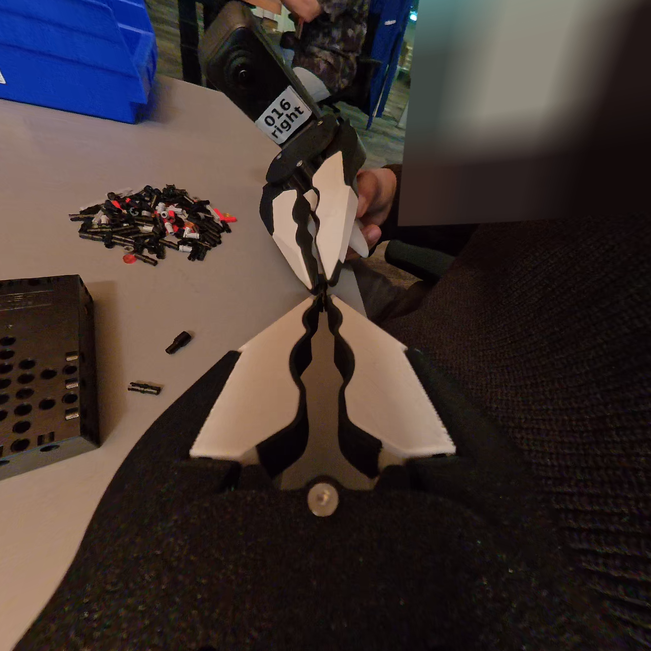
<question>ok so the spot at pixel (102, 469) and the spot at pixel (355, 93), which one is further away from the camera in this shot
(A) the spot at pixel (102, 469)
(B) the spot at pixel (355, 93)</question>
<answer>B</answer>
<question>What is the direct line distance between the spot at pixel (312, 271) and the spot at pixel (67, 34)?
(A) 36.5 centimetres
(B) 56.5 centimetres</question>
<answer>A</answer>
<question>For the spot at pixel (157, 425) and the spot at pixel (351, 204), whose distance to the camera is larger?
(A) the spot at pixel (351, 204)
(B) the spot at pixel (157, 425)</question>
<answer>A</answer>
